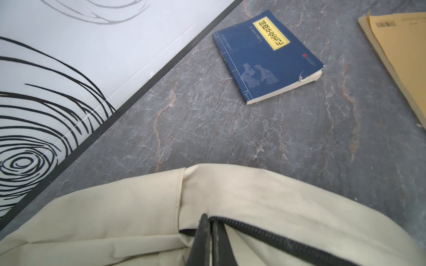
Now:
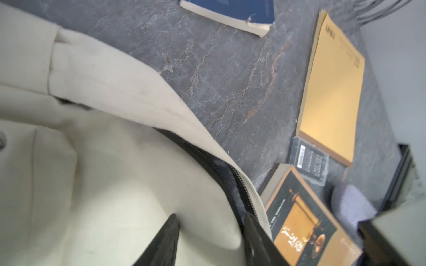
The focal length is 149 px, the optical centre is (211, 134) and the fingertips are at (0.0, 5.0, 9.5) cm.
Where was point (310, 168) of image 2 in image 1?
out of view
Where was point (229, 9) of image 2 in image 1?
[281, 82]
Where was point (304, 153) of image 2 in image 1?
out of view
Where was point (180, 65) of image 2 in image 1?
[266, 142]
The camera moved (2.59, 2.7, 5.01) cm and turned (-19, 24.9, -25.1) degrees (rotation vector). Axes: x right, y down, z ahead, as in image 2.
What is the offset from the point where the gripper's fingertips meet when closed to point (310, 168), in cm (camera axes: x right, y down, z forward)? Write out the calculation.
Match in image 1: out of view, so can't triangulate
Depth by eye ≈ 25.0 cm
Right of the camera ≈ 16.7 cm
Down from the camera ≈ 5.3 cm
From the fingertips = (right, down, depth) − fingertips = (16.7, 5.3, 25.0) − (0.0, 5.0, 9.5) = (16.7, 0.3, 15.5) cm
Is that point where the fingertips would close? no
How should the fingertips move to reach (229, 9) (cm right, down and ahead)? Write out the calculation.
Match in image 1: (281, 82)
Lens distortion: small, but non-square pixels can throw off triangulation
Depth by eye ≈ 19.4 cm
Right of the camera ≈ 2.4 cm
Down from the camera ≈ -15.2 cm
From the fingertips = (right, down, depth) − fingertips = (2.4, -15.2, 19.4) − (0.0, 5.0, 9.5) = (2.4, -20.2, 9.9) cm
Is that point where the fingertips would close? no
